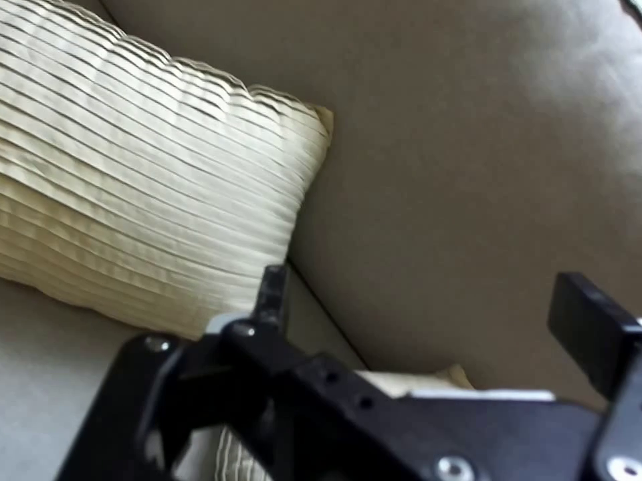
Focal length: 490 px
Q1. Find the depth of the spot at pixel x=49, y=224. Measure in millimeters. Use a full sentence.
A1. The depth of the spot at pixel x=49, y=224 is 397 mm.

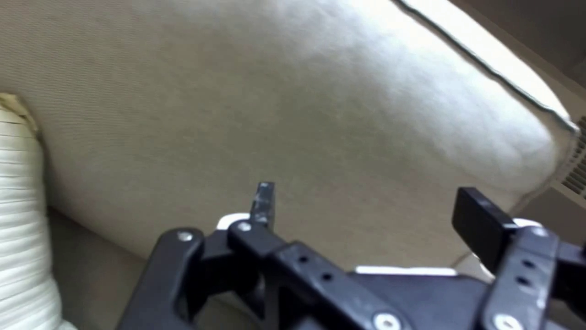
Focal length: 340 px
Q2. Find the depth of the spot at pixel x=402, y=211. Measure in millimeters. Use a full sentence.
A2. The depth of the spot at pixel x=402, y=211 is 340 mm.

